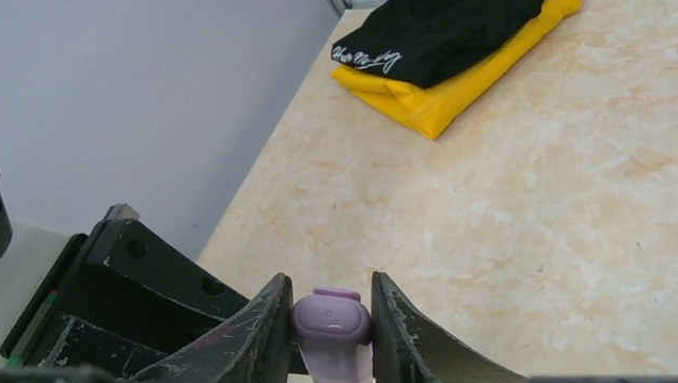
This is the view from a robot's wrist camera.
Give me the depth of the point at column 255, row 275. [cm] 66.5 cm
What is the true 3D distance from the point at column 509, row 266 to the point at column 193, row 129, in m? 0.537 m
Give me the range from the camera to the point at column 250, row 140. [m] 0.851 m
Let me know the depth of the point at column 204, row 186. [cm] 79.8 cm
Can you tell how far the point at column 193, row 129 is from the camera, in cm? 76.6 cm
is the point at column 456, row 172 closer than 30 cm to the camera nope
